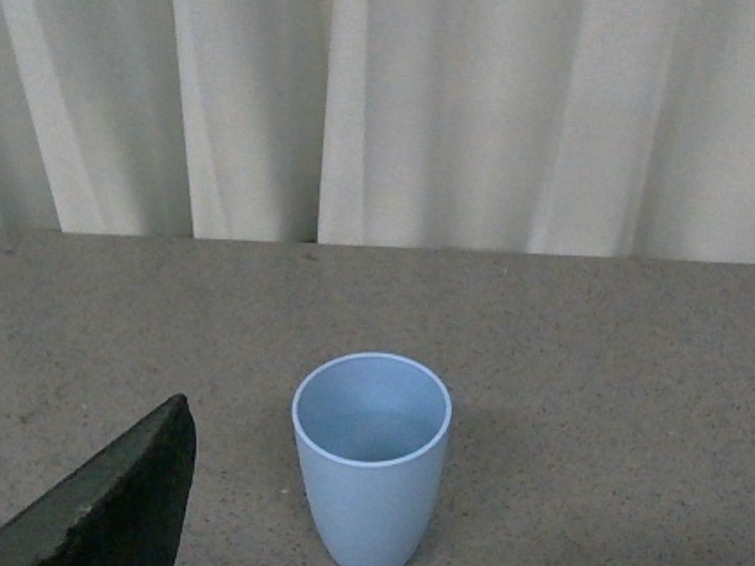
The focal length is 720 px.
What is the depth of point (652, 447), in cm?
47.4
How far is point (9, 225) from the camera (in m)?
0.745
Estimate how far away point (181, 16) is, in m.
0.570
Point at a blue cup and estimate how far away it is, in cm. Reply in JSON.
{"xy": [372, 413], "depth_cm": 40.2}
